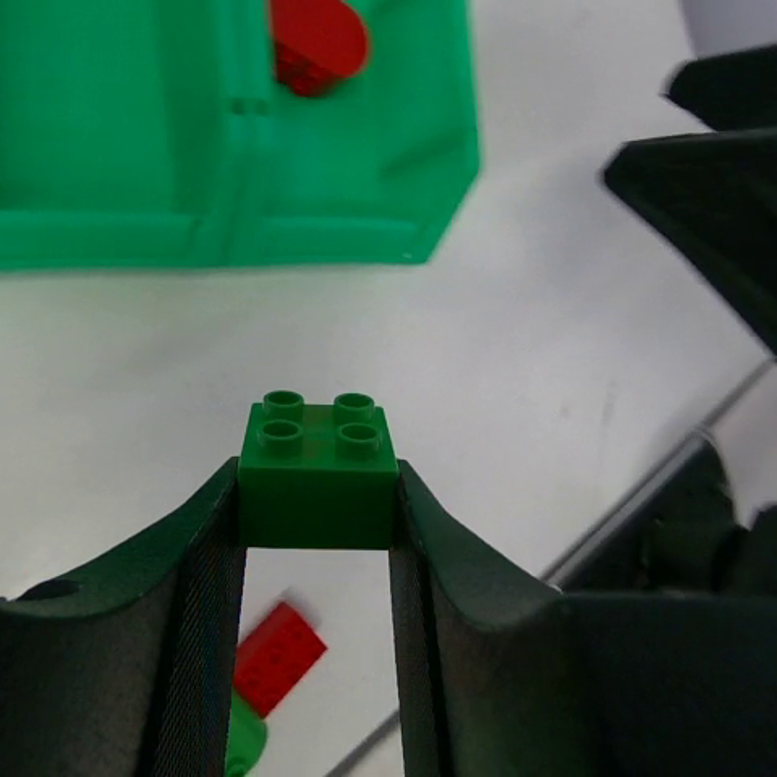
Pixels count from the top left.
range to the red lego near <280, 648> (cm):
33.0
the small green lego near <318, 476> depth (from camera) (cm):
12.3
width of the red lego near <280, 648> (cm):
4.8
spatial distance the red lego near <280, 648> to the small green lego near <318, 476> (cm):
23.9
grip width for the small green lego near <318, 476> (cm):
3.1
